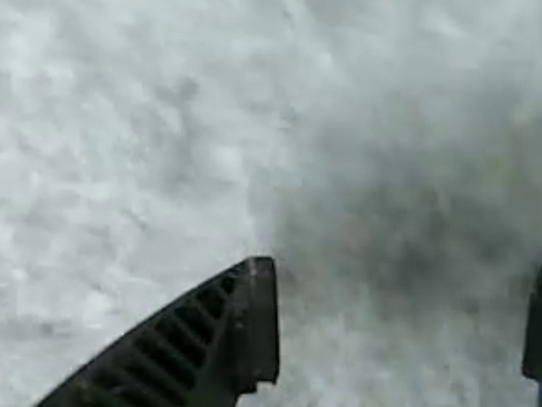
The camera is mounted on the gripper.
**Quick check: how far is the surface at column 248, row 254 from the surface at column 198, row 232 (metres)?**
0.009 metres.

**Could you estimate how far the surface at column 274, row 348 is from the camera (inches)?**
4.8 inches.

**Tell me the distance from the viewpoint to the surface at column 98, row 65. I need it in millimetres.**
121 millimetres.

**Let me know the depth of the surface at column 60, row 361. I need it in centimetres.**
14.2 centimetres.

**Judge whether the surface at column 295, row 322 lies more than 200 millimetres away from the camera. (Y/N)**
N.

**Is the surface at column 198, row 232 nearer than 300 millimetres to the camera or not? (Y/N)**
Y.

